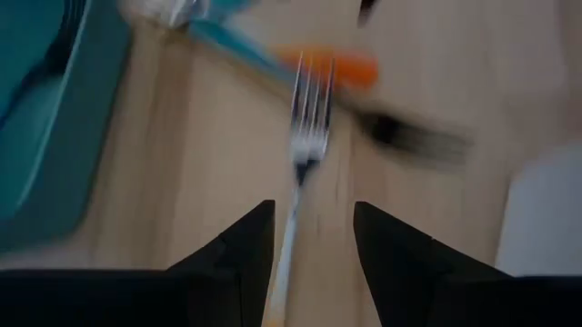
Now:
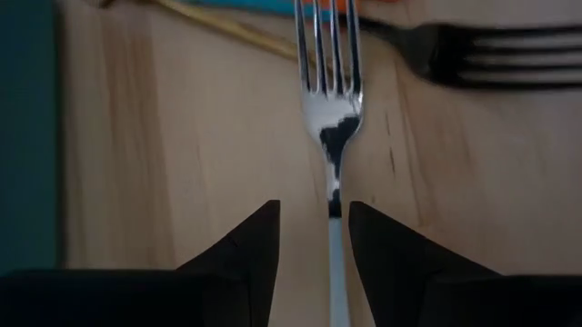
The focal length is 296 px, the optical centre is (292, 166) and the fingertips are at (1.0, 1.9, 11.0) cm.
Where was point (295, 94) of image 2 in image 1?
[283, 135]
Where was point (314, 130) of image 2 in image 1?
[292, 157]
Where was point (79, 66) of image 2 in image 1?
[134, 84]
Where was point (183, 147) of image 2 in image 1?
[197, 158]
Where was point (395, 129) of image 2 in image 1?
[342, 171]
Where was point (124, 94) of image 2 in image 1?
[163, 111]
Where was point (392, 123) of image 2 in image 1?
[341, 167]
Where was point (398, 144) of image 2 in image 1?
[343, 183]
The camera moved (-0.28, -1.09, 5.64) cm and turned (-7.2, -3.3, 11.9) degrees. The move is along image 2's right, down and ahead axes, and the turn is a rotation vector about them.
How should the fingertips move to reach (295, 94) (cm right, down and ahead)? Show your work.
Same point in image 1: (283, 135)
Lens distortion: small
Corrected for the turn = (283, 135) rotated by (7.2, 3.3, -11.9) degrees = (290, 98)
Disparity in x = 290 - 295 = -5 px, too small to triangulate
Depth ~ 12.9 cm
Right of the camera = (x - centre x) * depth / focal length = (295 - 292) * 12.9 / 296 = 0.1 cm
Down from the camera = (y - centre y) * depth / focal length = (94 - 166) * 12.9 / 296 = -3.1 cm
From the fingertips = (right, down, depth) - fingertips = (0.1, -3.1, 12.9) - (1.0, 1.9, 11.0) = (-0.9, -5.0, 1.9) cm
Between the fingers? no
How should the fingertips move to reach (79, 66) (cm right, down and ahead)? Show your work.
Same point in image 1: (134, 84)
Lens distortion: small
Corrected for the turn = (134, 84) rotated by (7.2, 3.3, -11.9) degrees = (133, 79)
Disparity in x = 133 - 79 = 54 px
Pixels from centre = 133 - 292 = -159 px
Depth = (focal length * move right - pixels from centre * move ahead) / disparity = (296 * (-0.28) - (-159) * 5.64) / 54 = (-82.88 - (-896.76)) / 54 = 813.88 / 54 = 15.1 cm
Right of the camera ~ -11.1 cm
Down from the camera ~ -5.2 cm
From the fingertips = (right, down, depth) - fingertips = (-11.1, -5.2, 15.1) - (1.0, 1.9, 11.0) = (-12.1, -7.1, 4.1) cm
Between the fingers? no
